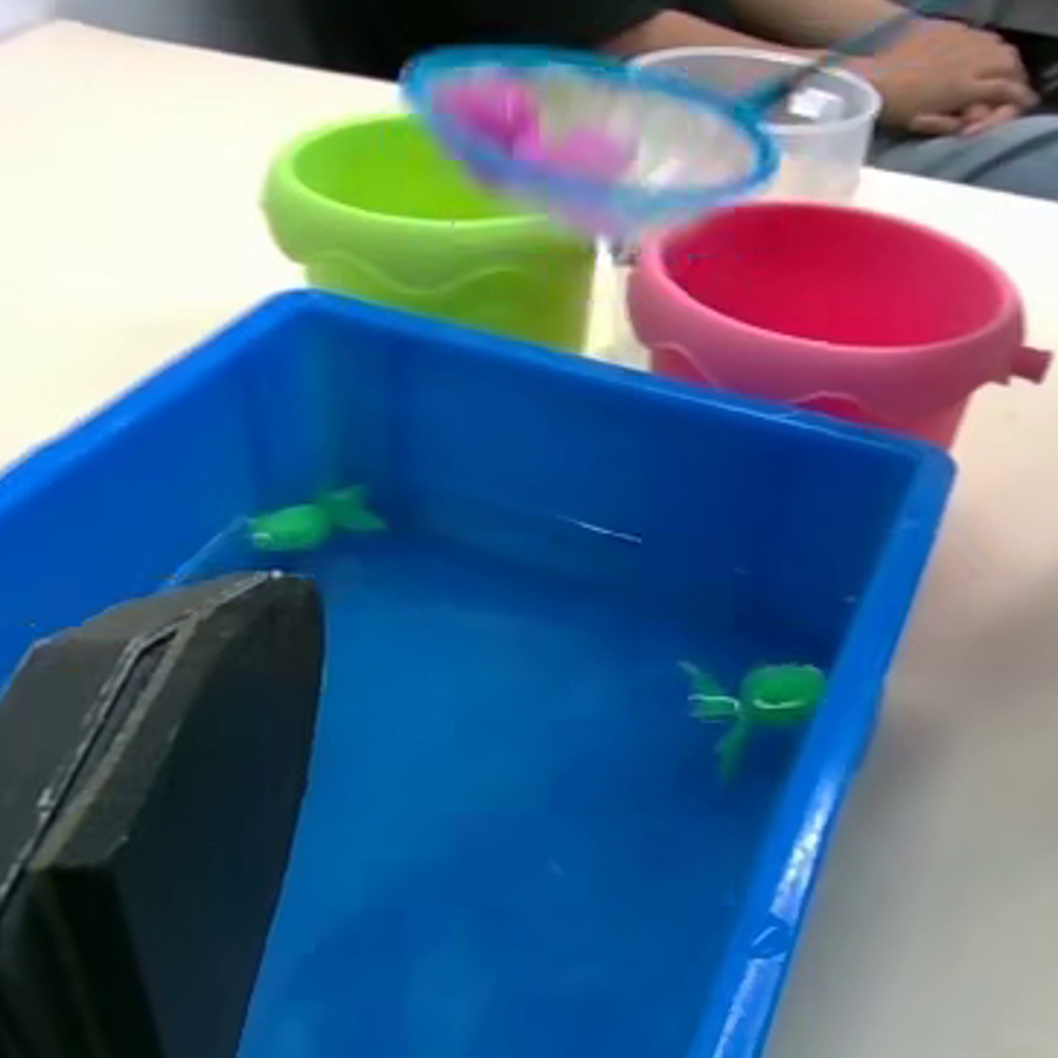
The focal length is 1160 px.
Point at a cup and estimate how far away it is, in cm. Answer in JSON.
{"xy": [386, 222], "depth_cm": 32.3}
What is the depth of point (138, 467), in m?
0.27
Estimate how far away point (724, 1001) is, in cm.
16.9
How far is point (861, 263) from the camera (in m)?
0.37
